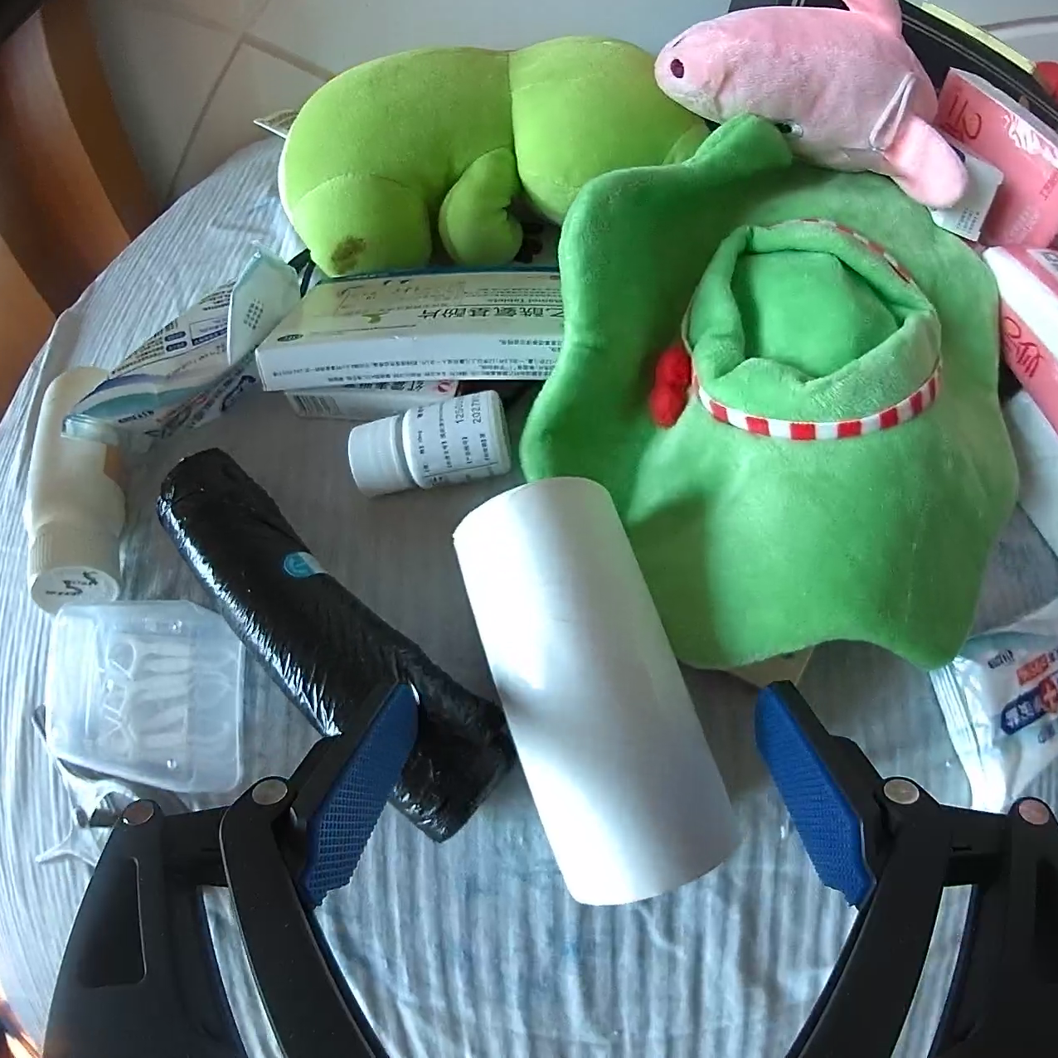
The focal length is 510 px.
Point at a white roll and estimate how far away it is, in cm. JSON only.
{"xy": [591, 694], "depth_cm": 10.6}
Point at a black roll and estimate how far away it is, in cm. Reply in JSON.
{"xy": [326, 628], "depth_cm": 12.7}
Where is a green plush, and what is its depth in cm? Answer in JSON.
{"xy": [765, 478], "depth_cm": 12.7}
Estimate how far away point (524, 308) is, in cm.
16.0
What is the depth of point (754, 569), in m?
0.121
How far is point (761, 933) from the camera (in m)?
0.122
